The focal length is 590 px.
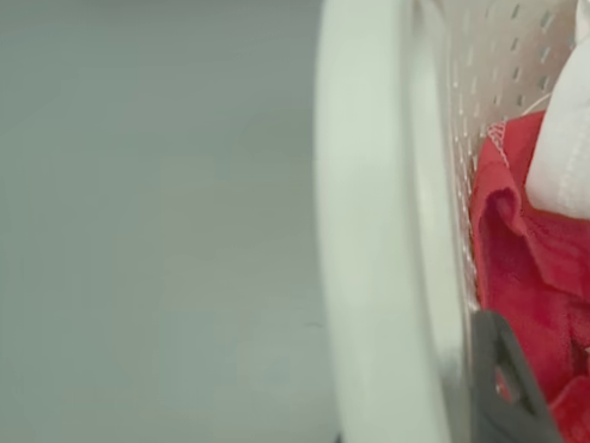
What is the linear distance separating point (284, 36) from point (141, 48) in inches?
2.44

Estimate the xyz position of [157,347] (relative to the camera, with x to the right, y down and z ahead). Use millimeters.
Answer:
(-55, 53, 255)

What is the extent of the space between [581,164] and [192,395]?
18.0 cm

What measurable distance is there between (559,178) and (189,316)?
167 mm

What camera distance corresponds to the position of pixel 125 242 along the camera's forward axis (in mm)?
269

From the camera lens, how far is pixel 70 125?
0.935 ft

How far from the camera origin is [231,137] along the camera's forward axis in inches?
10.56

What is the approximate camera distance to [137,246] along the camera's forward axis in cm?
26.8

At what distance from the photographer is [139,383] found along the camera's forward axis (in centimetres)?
25.4

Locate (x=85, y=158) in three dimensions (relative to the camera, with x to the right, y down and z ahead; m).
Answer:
(-0.085, -0.025, 0.281)

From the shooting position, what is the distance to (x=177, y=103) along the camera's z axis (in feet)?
0.908

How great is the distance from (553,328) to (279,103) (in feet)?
0.506

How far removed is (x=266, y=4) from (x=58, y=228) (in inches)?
5.09

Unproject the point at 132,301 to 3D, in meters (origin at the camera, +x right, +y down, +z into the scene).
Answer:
(-0.065, 0.034, 0.263)

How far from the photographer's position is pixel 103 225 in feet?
0.894

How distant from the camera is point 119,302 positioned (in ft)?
0.865

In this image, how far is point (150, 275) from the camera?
264mm
